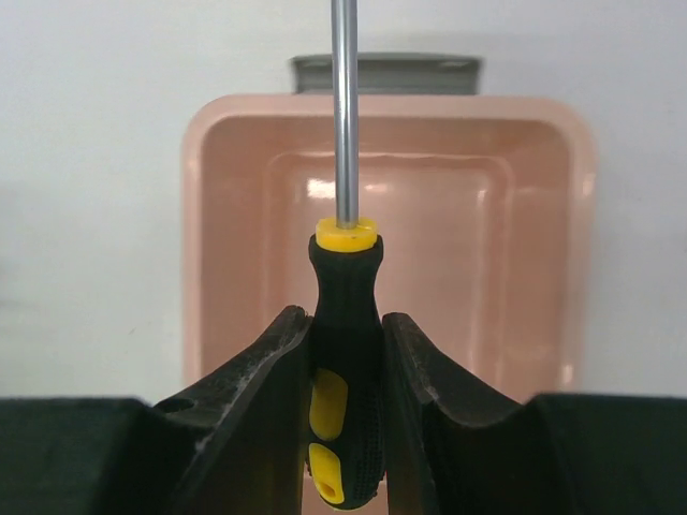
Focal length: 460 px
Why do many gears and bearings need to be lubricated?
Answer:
Lubrication reduces friction and wear between their moving parts.
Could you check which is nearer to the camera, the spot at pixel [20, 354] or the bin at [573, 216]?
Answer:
bin at [573, 216]
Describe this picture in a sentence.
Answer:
A gripper with two dark fingers holds a black and yellow screwdriver above a pinkish plastic container on a pale surface.
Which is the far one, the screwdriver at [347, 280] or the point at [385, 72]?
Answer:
point at [385, 72]
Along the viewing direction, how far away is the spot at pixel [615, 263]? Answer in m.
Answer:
0.364
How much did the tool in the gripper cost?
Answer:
I can't tell its price from the photo.
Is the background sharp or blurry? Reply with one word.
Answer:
Blurry
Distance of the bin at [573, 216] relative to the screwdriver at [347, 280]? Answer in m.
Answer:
0.166
